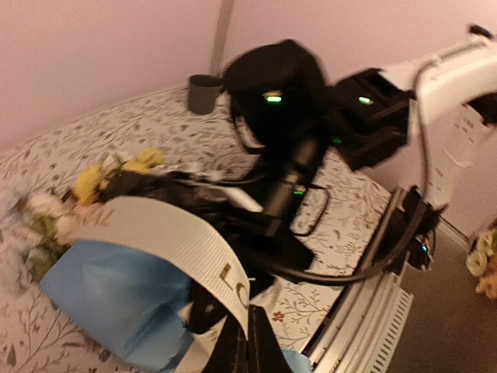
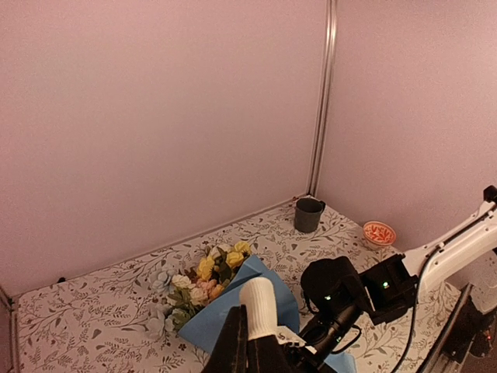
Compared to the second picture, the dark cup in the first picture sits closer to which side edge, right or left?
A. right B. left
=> B
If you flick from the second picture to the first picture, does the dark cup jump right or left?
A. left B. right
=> A
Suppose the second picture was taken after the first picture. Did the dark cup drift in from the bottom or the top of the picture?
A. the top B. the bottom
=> A
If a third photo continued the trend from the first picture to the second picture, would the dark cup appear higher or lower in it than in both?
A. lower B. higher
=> A
